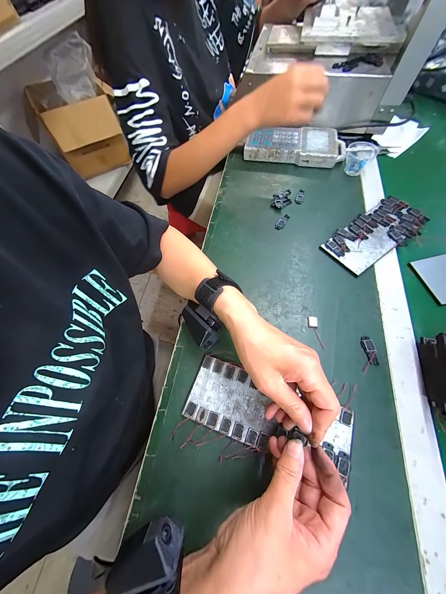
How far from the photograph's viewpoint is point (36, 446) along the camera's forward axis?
0.611ft

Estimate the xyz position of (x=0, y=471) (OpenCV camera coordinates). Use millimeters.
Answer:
(-173, 136, 162)

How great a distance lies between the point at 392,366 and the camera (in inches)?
11.25

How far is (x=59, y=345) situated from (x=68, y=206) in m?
0.138

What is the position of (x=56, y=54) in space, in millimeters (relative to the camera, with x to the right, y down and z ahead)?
(-721, -1051, 901)

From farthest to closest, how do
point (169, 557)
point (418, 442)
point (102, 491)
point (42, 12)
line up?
point (42, 12) → point (102, 491) → point (418, 442) → point (169, 557)

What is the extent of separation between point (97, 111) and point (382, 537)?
158.9 centimetres

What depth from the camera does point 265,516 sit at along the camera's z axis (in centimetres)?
16.8

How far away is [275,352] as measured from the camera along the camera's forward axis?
0.201m

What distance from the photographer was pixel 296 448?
0.200 m

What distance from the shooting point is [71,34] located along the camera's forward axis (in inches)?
35.60

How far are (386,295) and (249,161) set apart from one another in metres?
0.404

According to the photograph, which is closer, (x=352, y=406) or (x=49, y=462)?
(x=49, y=462)

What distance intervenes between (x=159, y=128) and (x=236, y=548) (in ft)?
2.096

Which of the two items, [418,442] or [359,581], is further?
[418,442]

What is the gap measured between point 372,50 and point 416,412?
0.668m

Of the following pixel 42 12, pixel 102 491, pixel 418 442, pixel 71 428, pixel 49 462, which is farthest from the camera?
pixel 42 12

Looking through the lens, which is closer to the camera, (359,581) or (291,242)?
(359,581)

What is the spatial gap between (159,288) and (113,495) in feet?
3.028

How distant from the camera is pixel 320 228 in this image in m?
0.394

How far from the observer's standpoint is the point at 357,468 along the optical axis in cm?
24.1

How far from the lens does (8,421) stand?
181 millimetres

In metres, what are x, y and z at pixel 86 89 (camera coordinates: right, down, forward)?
(-0.650, -0.992, 0.993)
